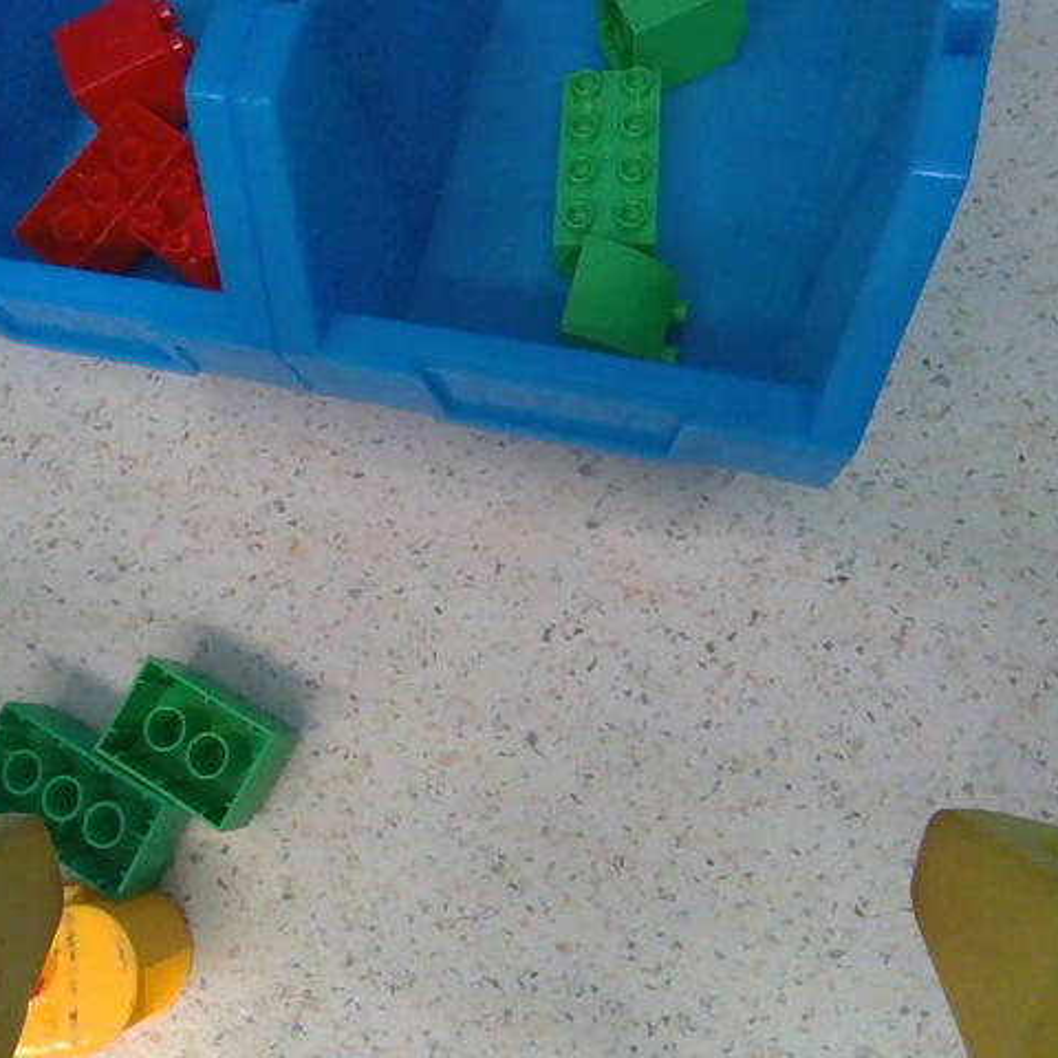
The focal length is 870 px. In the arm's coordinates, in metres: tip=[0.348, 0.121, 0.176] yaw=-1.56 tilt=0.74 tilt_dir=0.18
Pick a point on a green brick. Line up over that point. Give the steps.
Green brick: at (607, 177)
Going straight down, the gripper lands at: (566, 807)
Gap right in the picture ≈ 0.020 m
Gap up in the picture ≈ 0.189 m
Picture right, in the arm's axes = (cos(yaw), sin(yaw)) = (cos(-1.56), sin(-1.56)) = (0.011, -1.000)
Picture up, in the arm's axes = (-sin(yaw), cos(yaw)) = (1.000, 0.011)
Move = gap right · picture right + gap up · picture up = 0.020 · (0.011, -1.000) + 0.189 · (1.000, 0.011) = (0.189, -0.018) m
Goal = tip + move = (0.348, 0.121) + (0.189, -0.018) = (0.537, 0.103) m
Distance to move = √(0.189² + (-0.018)²) = 0.190 m
Lined up to begin with (within 0.02 m)? 0.190 ≥ 0.02, so no
